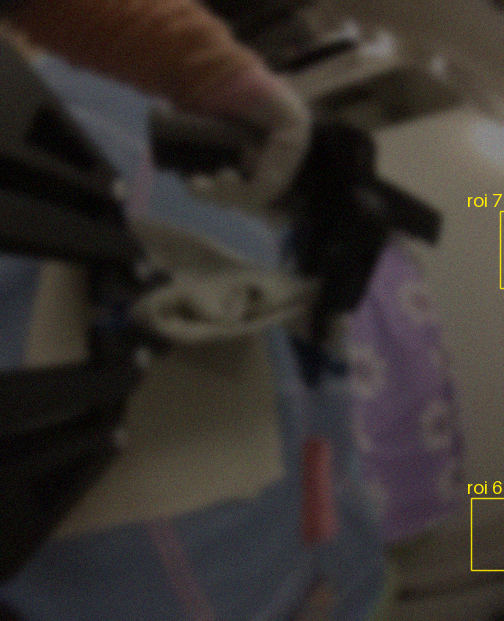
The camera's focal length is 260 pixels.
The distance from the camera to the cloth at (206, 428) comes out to 236 mm.
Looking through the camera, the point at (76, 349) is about 158 mm away.
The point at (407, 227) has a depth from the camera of 143 mm.
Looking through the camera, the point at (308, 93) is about 2224 mm away.
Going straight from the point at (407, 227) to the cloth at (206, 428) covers 248 mm.
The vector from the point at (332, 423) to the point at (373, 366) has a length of 463 mm.
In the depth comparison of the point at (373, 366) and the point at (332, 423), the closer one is the point at (332, 423).
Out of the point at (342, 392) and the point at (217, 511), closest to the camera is the point at (217, 511).
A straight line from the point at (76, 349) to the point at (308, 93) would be 3462 mm long.
